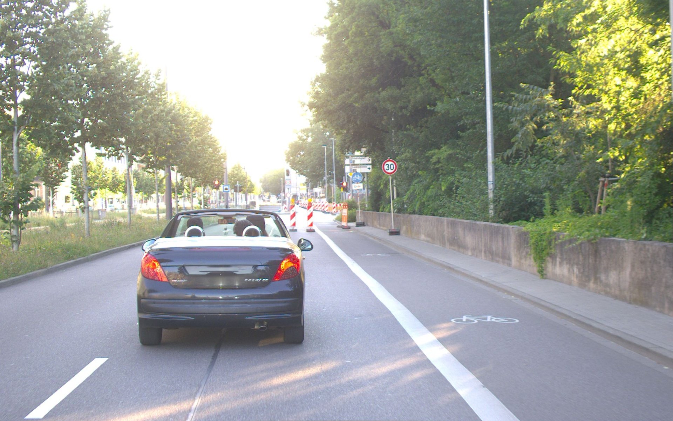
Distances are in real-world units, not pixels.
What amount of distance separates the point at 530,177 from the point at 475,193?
11.9ft

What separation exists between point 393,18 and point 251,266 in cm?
2866

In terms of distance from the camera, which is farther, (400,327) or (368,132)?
(368,132)

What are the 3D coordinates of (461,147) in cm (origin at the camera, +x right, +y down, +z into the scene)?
(380, -174, 3585)

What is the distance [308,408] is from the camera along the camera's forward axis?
28.9 feet

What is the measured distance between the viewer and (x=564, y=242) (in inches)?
753

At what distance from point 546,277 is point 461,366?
9813 millimetres

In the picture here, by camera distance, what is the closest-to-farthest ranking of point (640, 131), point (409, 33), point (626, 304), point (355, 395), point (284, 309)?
1. point (355, 395)
2. point (284, 309)
3. point (626, 304)
4. point (640, 131)
5. point (409, 33)

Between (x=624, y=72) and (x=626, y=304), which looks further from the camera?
(x=624, y=72)

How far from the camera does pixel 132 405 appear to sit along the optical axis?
8.82 m

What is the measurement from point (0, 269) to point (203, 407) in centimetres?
1294

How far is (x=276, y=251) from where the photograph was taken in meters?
11.6

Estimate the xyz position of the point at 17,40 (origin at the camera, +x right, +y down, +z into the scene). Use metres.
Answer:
(-7.10, -3.69, 26.91)

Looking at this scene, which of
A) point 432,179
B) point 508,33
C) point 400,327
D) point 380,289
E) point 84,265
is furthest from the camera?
point 432,179

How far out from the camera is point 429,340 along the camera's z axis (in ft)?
41.7

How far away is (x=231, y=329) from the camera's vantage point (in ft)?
37.0

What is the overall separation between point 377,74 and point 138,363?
38.6 metres

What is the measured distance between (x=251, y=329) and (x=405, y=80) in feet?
132

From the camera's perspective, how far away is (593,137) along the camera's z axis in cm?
2718

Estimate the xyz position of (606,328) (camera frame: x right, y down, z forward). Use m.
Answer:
(2.96, 1.32, 13.02)

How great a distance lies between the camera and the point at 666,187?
2045 centimetres

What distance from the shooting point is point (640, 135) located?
22.5 metres

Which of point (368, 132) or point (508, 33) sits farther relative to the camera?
point (368, 132)
